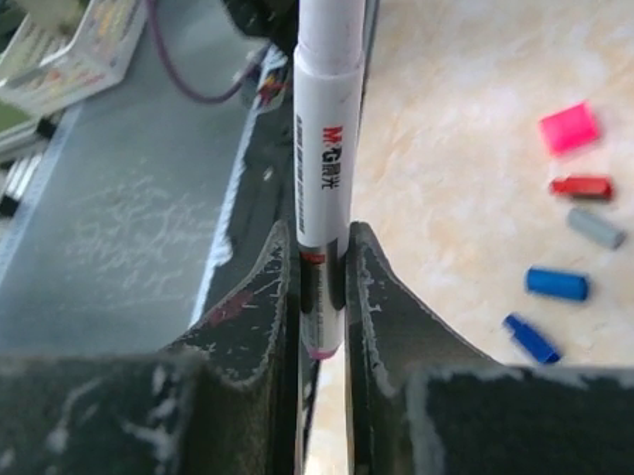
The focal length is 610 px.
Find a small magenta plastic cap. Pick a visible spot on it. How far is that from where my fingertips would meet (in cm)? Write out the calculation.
Where the fingertips would meet: pixel (330, 235), depth ≈ 14.9 cm
Small magenta plastic cap: pixel (568, 126), depth ≈ 37.9 cm
Forward = object depth - fingertip depth = 37.9 - 14.9 = 23.0 cm
Right of the fingertips ≈ 14.2 cm
Down from the fingertips ≈ -3.6 cm
Total distance = √(forward² + right² + down²) = √(23.0² + 14.2² + (-3.6)²) = 27.3 cm
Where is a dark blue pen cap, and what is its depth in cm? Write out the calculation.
Pixel: (559, 284)
Edge pixels: (525, 278), (588, 289)
Apparent span = √((588 - 525)² + (289 - 278)²) = 64 px
Actual span ≈ 3.3 cm
Distance = focal length · actual span / apparent span = 610 · 3.3 / 64 = 31.5 cm
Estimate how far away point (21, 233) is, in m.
0.729
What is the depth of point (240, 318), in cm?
8.8
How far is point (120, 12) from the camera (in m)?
0.820
